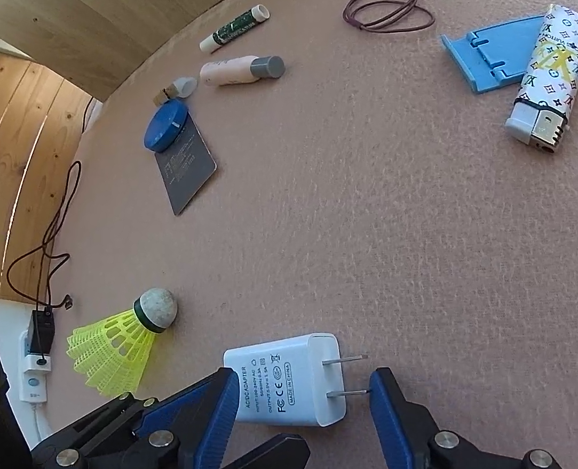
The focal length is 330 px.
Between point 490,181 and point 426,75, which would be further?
point 426,75

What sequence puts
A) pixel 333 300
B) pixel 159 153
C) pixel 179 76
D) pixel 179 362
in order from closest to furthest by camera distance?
pixel 333 300
pixel 179 362
pixel 159 153
pixel 179 76

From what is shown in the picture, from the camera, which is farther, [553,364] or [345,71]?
[345,71]

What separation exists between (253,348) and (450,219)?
0.094 metres

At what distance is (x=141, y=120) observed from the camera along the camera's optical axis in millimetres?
330

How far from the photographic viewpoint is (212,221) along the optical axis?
19.9 cm

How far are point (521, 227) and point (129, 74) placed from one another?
54.0cm

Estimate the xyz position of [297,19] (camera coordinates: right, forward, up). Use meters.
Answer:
(0.004, 0.212, 0.165)

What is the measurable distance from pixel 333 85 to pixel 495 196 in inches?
4.19

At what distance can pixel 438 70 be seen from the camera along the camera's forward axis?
0.439 feet

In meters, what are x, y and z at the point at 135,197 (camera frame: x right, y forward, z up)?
(-0.140, 0.280, 0.038)

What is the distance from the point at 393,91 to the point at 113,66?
47.2 cm

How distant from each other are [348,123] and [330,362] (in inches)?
4.42

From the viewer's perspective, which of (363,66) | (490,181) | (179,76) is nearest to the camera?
(490,181)

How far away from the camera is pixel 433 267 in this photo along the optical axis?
0.377 feet

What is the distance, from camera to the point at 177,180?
9.30 inches

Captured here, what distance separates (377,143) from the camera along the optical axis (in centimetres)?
14.4

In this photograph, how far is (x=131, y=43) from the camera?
379 mm

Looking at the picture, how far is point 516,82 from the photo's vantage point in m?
0.109

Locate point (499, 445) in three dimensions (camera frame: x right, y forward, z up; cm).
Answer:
(7.4, 8.0, -7.0)

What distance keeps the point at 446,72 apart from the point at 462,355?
12.6cm

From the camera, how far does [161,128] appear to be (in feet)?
0.839
